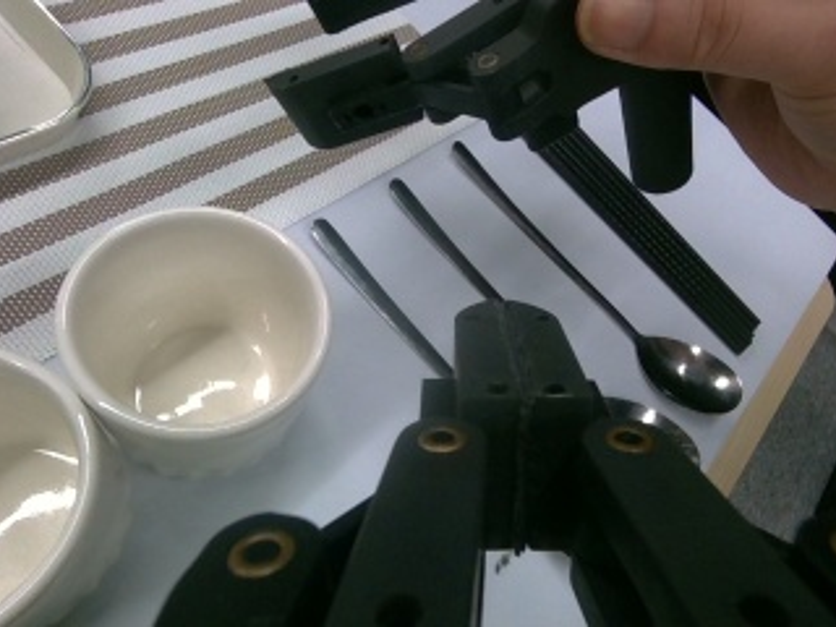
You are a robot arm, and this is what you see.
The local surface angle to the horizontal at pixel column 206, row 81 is 0°.
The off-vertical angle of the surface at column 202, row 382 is 86°.
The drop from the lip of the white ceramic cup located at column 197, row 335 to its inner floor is 6.3 centimeters.
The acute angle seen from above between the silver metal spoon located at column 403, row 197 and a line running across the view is 47°.
